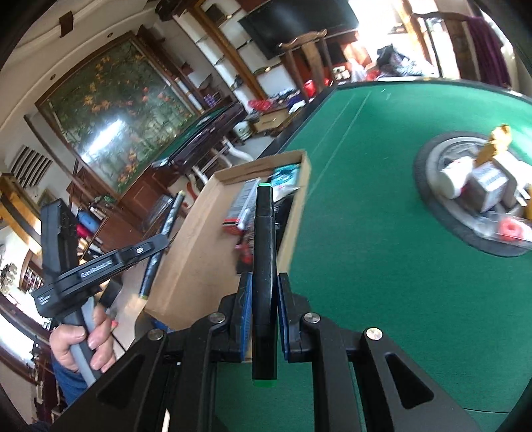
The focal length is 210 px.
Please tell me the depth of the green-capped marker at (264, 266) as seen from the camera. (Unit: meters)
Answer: About 0.124 meters.
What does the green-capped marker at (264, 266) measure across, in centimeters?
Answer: About 1.4 centimeters.
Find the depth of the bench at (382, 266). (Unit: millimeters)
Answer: About 177 millimeters.
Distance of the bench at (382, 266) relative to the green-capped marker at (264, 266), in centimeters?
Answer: About 13.0 centimeters.
